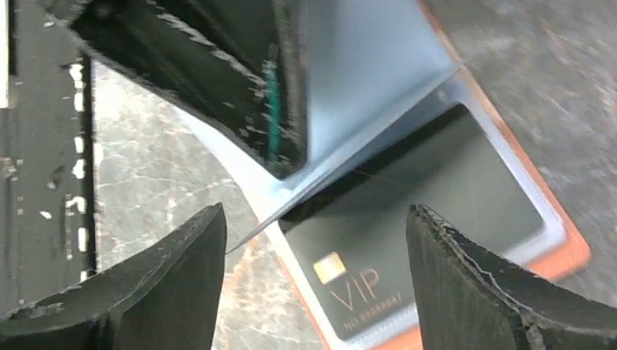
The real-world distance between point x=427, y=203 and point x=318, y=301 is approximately 5.8 cm.
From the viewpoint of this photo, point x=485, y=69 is 19.4 cm away.
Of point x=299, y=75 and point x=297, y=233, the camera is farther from point x=297, y=233.
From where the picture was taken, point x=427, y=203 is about 18.5 cm away.
